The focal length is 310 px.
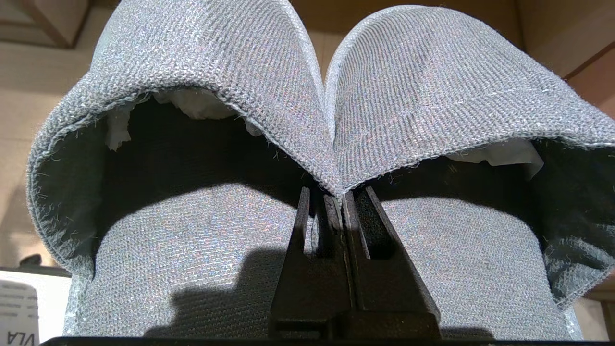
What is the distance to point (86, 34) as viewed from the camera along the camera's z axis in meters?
0.77

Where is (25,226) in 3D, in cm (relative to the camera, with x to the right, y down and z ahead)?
(-56.9, 10.6, 62.1)

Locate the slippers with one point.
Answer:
[308,120]

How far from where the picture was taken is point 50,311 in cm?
35.8

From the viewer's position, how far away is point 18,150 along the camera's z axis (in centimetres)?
67.1

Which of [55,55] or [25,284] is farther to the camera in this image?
[55,55]

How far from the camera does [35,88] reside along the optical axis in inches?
28.39

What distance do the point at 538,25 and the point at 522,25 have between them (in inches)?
2.67

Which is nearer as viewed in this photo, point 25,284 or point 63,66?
point 25,284

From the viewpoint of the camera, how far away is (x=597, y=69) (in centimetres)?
63.1

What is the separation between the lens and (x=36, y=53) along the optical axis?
75.2 cm

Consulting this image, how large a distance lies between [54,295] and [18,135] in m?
0.52

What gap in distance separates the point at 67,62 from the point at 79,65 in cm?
3.2

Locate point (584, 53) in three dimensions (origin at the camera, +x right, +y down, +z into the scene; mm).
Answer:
(587, -254, 648)

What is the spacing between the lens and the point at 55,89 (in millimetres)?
723

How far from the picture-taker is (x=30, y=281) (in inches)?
14.37

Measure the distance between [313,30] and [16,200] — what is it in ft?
2.52

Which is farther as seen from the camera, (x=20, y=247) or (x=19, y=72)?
(x=19, y=72)
